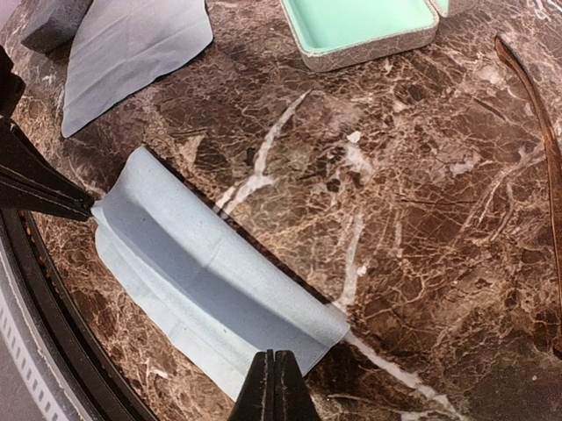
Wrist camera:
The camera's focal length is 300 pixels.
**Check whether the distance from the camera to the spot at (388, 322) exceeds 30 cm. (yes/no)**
no

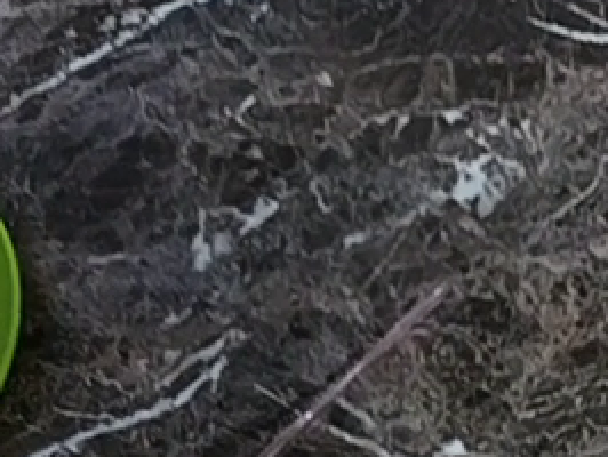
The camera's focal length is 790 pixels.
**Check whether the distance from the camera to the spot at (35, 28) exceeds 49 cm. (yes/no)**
no

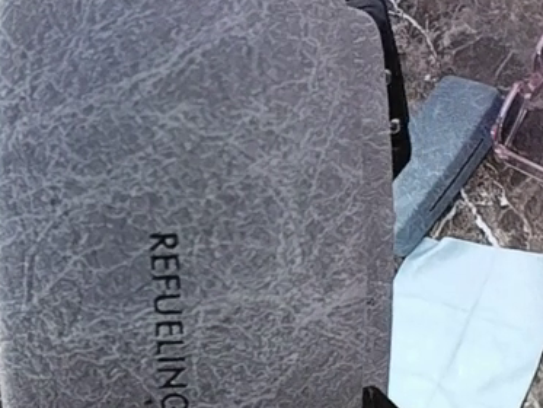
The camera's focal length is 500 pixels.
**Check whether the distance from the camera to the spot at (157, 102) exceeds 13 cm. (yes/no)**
no

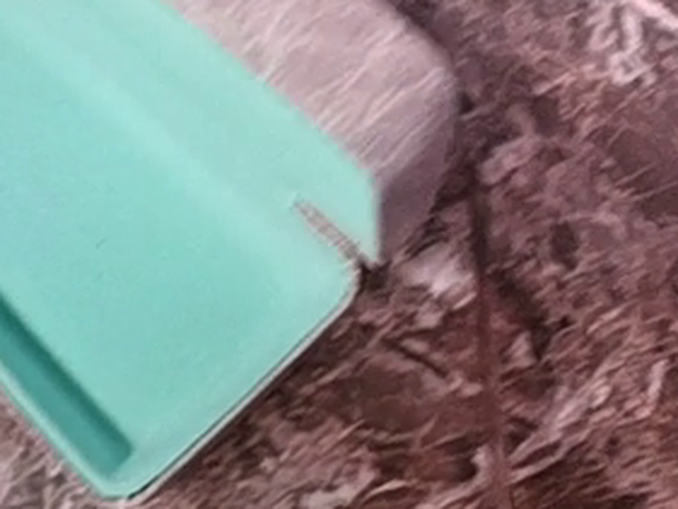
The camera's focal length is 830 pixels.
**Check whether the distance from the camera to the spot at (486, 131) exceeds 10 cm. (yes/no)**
yes

